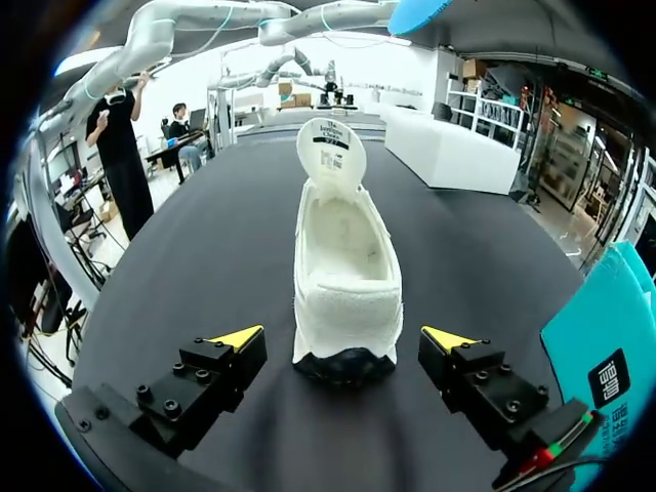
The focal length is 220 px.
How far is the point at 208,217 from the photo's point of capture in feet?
1.141

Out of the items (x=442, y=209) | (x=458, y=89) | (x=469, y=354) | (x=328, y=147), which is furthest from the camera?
(x=458, y=89)

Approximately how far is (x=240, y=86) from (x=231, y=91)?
0.212m

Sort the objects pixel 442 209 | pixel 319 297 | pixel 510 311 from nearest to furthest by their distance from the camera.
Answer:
pixel 319 297 < pixel 510 311 < pixel 442 209

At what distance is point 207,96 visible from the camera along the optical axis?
1271 mm

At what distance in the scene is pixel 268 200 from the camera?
0.392 meters

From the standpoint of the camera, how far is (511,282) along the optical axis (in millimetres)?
251

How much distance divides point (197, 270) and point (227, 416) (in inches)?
7.85

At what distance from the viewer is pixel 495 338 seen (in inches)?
7.40

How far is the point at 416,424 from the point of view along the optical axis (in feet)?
0.431

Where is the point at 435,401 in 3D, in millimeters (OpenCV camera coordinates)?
(82, 134, 146)

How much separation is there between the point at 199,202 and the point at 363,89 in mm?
4039

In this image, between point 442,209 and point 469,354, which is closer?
point 469,354

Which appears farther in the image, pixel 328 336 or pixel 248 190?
pixel 248 190

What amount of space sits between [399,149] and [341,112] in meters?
1.498

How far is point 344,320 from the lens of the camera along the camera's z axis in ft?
0.376

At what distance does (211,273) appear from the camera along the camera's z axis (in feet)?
0.813

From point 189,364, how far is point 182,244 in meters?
0.309

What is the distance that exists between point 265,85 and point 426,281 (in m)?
1.819

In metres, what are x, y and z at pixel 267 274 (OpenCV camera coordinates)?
(-0.094, 0.027, 0.253)

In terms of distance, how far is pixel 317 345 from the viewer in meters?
0.129

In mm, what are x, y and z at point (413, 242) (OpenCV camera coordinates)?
(105, -15, 311)

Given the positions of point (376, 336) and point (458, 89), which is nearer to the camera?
point (376, 336)
